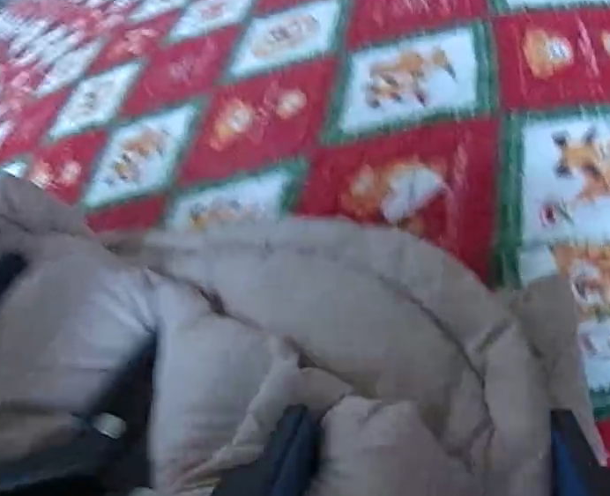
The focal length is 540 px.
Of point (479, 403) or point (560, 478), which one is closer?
point (560, 478)

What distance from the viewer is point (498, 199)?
22.0cm

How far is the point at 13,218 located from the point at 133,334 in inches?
3.22

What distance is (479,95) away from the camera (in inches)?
10.33

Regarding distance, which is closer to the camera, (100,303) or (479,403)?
(479,403)

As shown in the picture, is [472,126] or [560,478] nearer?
[560,478]

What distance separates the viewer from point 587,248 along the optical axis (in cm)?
18.9

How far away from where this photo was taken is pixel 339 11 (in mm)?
375

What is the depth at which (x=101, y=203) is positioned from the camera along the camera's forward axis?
34.4 centimetres

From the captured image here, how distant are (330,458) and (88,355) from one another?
102mm

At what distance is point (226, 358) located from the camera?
0.139 m

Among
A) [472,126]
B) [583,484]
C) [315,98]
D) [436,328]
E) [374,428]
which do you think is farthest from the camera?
[315,98]

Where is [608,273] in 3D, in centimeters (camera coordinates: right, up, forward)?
(11.2, -0.9, 17.9)

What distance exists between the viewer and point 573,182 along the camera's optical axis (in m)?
0.209

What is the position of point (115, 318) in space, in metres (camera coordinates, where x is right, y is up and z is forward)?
(-0.066, -0.023, 0.177)

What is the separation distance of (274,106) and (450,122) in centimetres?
11.6

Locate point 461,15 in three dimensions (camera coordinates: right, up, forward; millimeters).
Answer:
(93, 151, 315)

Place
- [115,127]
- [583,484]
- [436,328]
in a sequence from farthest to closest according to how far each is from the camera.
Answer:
[115,127], [436,328], [583,484]

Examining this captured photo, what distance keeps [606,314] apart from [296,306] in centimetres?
11.1

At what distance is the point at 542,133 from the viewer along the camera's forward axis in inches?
9.15

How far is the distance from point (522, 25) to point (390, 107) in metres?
0.100

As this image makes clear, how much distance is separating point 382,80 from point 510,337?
213 mm

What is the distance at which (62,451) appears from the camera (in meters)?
0.132
